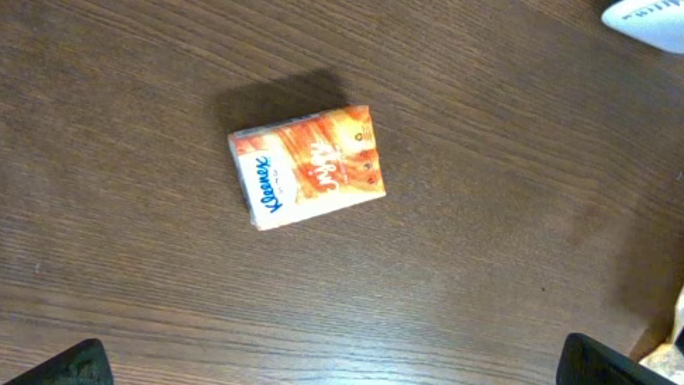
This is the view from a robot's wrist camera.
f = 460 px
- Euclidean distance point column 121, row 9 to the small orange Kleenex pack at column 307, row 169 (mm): 126
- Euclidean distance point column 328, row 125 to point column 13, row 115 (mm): 159
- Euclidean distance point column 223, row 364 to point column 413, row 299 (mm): 127
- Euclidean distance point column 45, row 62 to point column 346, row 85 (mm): 158
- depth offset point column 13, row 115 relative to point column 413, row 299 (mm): -77
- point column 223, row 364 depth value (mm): 274
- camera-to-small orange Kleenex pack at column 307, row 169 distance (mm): 241
